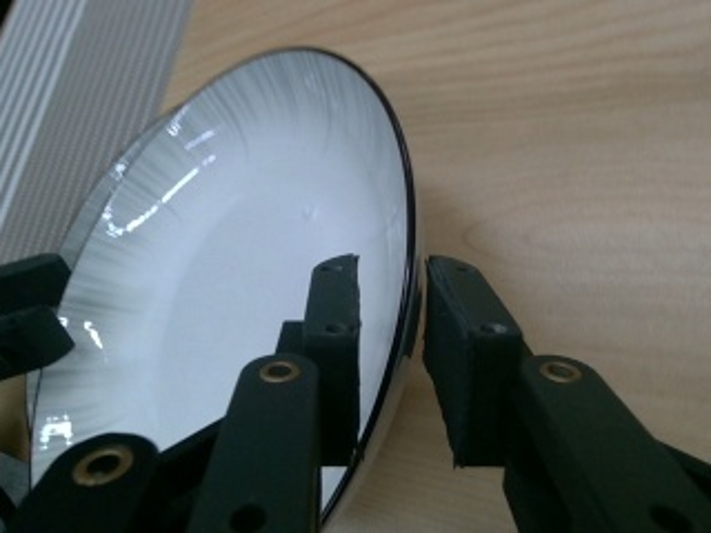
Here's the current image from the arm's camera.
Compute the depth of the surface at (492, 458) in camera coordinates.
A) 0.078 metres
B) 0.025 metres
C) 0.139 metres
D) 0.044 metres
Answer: A)
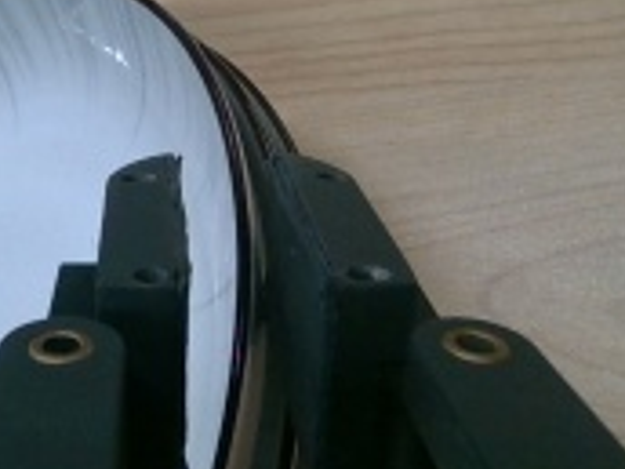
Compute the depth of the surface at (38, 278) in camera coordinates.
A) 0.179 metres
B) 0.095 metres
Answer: A)
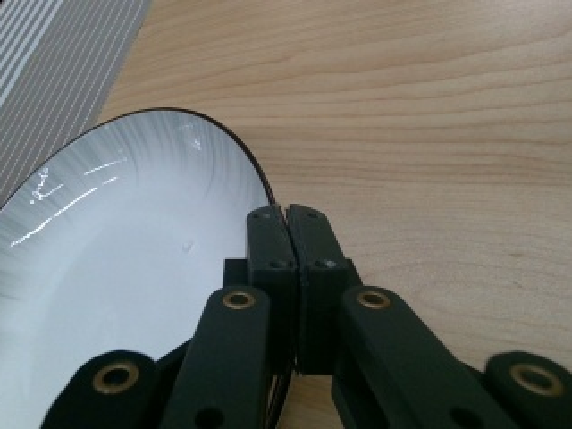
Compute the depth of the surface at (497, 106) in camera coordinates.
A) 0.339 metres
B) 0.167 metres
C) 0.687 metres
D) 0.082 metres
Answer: B)
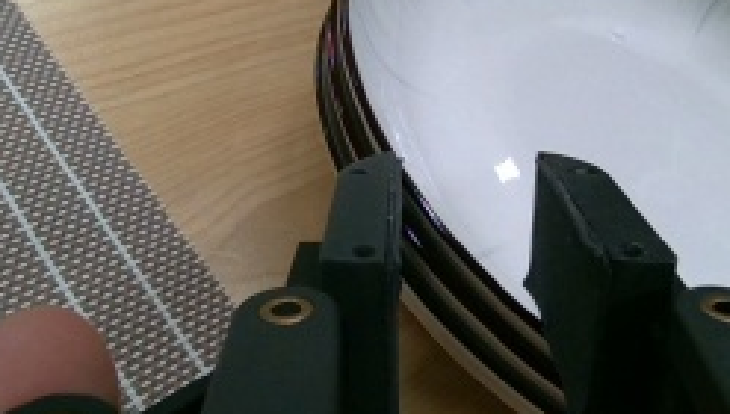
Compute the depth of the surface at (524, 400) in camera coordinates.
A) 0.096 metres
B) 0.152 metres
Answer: A)
